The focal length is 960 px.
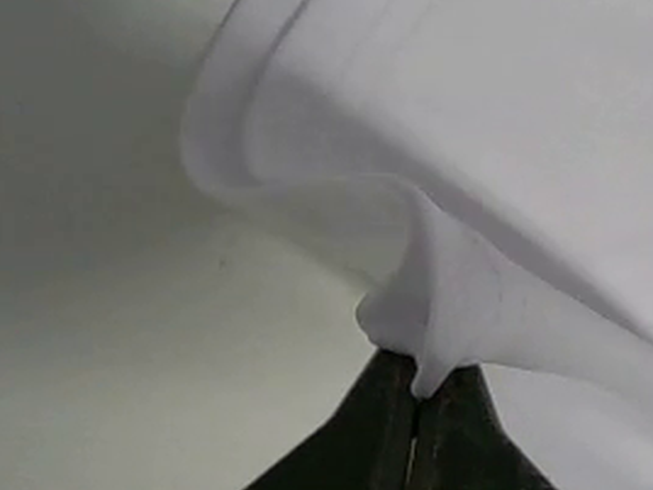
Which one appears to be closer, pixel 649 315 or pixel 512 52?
pixel 512 52

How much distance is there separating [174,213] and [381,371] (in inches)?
2.98

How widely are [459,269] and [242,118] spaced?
0.06 meters

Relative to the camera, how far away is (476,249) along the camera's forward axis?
20.5 centimetres

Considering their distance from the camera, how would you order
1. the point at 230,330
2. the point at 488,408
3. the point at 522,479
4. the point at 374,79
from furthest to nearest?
the point at 230,330
the point at 374,79
the point at 488,408
the point at 522,479

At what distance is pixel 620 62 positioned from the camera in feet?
0.61

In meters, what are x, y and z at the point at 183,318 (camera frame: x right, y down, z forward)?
(-0.029, 0.015, 0.208)

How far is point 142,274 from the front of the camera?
0.652 feet

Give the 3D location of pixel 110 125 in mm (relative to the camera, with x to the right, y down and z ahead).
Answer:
(-38, -21, 179)

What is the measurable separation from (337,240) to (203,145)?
0.114 ft

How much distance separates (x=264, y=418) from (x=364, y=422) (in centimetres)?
12.4

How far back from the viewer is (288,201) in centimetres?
19.3

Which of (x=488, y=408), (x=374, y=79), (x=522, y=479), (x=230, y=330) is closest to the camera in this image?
(x=522, y=479)

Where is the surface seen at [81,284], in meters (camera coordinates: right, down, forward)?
(-0.048, 0.008, 0.198)

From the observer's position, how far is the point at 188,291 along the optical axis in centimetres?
20.3

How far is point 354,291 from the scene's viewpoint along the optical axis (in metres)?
0.21

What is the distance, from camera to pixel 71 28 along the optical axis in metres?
0.17

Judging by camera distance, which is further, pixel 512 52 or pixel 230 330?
pixel 230 330

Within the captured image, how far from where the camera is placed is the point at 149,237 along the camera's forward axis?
19.4 cm

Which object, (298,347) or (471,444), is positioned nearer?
(471,444)

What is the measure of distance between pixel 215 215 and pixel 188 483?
0.08 metres

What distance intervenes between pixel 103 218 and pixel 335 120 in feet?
0.16

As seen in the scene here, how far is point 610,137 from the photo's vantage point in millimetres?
196
